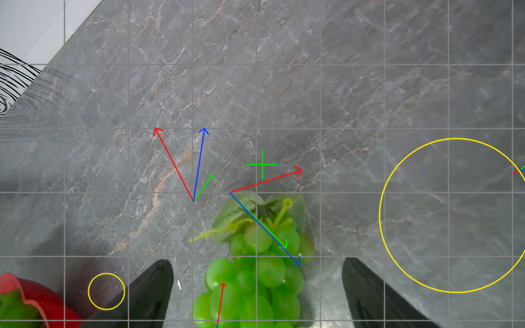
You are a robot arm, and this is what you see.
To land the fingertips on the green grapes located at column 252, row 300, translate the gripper 1 mm left, 18 mm down and 5 mm back.
